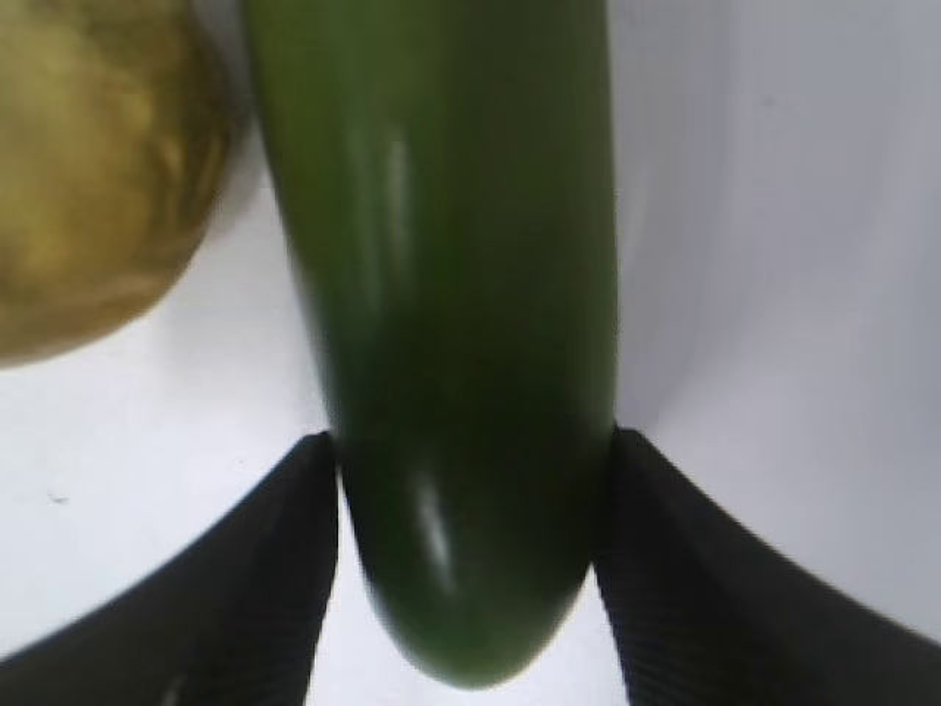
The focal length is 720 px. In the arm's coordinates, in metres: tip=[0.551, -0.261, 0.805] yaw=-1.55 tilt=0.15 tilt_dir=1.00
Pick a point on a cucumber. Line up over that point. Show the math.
Cucumber: at (455, 296)
Spot straight below the gripper: (466, 477)
Offset right in the image ~ 0.001 m
Offset up in the image ~ 0.038 m
Image right, in the arm's axes = (cos(yaw), sin(yaw)) = (cos(-1.55), sin(-1.55)) = (0.021, -1.000)
Image up, in the arm's axes = (-sin(yaw), cos(yaw)) = (1.000, 0.021)
Move = offset right * image right + offset up * image up = 0.001 * (0.021, -1.000) + 0.038 * (1.000, 0.021) = (0.038, 0.000) m
Target = tip + move = (0.551, -0.261) + (0.038, 0.000) = (0.589, -0.261) m
Length of the move = sqrt(0.038**2 + 0.000**2) = 0.038 m
Lined up before the move (within 0.02 m)? 0.038 >= 0.02, so no
